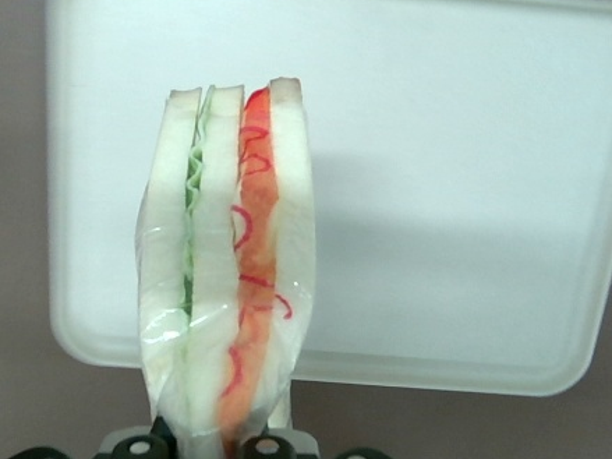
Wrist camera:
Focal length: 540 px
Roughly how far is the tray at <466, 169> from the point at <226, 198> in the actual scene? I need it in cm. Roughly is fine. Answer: They're about 26 cm apart.
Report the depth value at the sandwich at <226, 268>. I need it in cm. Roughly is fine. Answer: Somewhere near 14 cm.
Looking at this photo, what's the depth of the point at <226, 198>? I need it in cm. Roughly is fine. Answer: I'd say 15 cm.
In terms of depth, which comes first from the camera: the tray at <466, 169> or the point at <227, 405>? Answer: The point at <227, 405> sits closer.
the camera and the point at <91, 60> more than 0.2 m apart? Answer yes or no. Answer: yes
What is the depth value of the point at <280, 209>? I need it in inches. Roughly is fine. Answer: That's 6 in.
